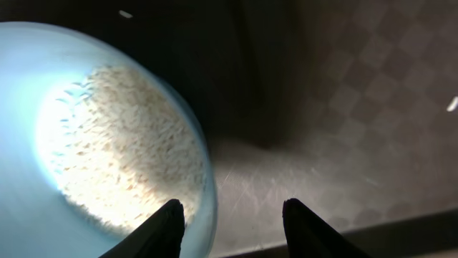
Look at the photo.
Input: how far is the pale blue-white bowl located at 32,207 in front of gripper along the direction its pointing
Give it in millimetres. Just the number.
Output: 22
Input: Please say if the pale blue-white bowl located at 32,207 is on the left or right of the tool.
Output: left
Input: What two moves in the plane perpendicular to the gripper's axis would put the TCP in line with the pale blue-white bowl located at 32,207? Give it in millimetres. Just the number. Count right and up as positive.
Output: -106, -20
